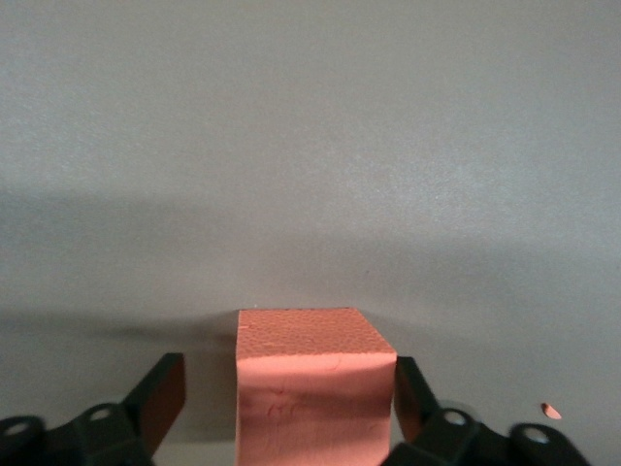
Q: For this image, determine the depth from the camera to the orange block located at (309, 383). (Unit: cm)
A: roughly 13.3 cm
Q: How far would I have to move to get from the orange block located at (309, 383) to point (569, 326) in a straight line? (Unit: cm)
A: roughly 16.4 cm
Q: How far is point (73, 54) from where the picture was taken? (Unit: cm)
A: roughly 15.9 cm
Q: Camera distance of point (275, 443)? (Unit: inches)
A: roughly 5.3 in
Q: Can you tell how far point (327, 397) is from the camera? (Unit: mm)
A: roughly 135 mm
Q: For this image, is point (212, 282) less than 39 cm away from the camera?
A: yes
